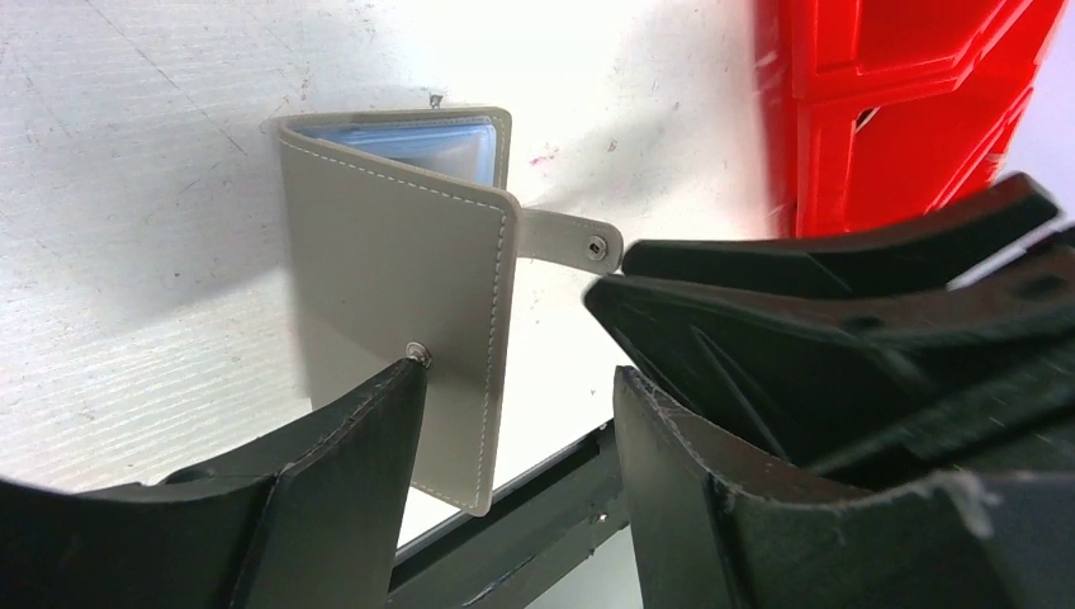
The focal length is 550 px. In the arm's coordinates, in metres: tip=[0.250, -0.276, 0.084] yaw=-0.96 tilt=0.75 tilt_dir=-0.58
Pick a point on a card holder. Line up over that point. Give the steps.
Card holder: pixel (412, 231)
Spot straight below the gripper: (383, 264)
Error right in the picture ≈ -0.012 m (as if seen from straight overhead; perspective puts the point's pixel right of the landing spot)
Error up in the picture ≈ 0.037 m
Picture right, in the arm's axes = (cos(yaw), sin(yaw)) = (cos(-0.96), sin(-0.96)) = (0.574, -0.819)
Picture up, in the arm's axes = (-sin(yaw), cos(yaw)) = (0.819, 0.574)
Move = error right × picture right + error up × picture up = -0.012 × (0.574, -0.819) + 0.037 × (0.819, 0.574) = (0.023, 0.031) m
New position = tip + move = (0.250, -0.276) + (0.023, 0.031) = (0.273, -0.245) m
Length of the move = √(0.023² + 0.031²) = 0.039 m
Lined up to begin with (within 0.02 m)? 0.039 ≥ 0.02, so no
